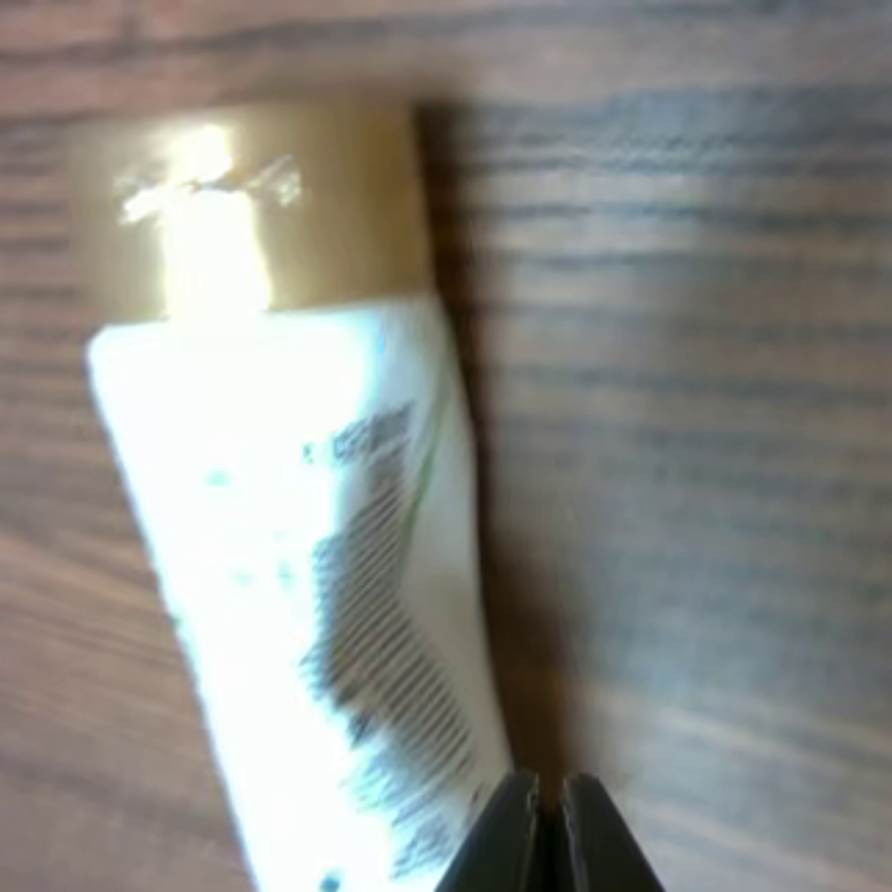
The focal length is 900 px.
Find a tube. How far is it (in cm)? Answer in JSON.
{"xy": [274, 385], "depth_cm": 12.3}
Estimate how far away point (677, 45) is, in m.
0.12
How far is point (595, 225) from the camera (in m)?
0.14
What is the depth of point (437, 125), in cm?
13.8
